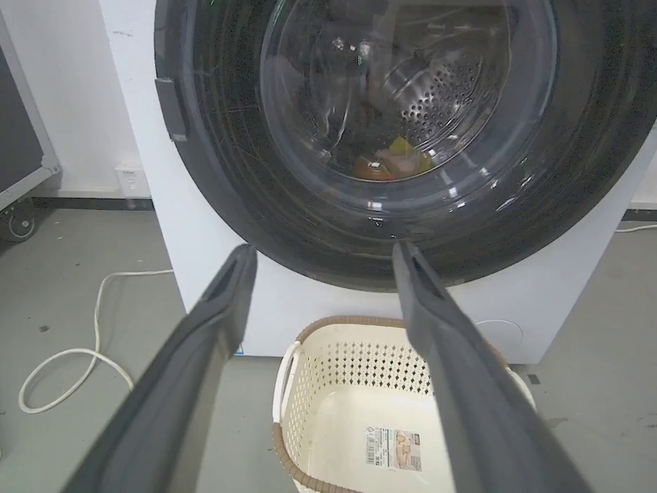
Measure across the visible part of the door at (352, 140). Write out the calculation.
Real span ~ 47.9 cm
Opposite edges: (171, 140), (644, 140)
Span in pixels = 644 - 171 = 473 px
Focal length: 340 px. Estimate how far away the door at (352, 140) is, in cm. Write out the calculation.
Depth = focal length * real span / span in pixels = 340 * 47.9 / 473 = 34.4 cm
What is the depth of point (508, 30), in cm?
33.8
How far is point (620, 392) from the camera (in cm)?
58.5
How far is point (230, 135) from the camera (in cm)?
36.8
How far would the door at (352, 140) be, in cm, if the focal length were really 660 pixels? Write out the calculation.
Depth = focal length * real span / span in pixels = 660 * 47.9 / 473 = 66.8 cm
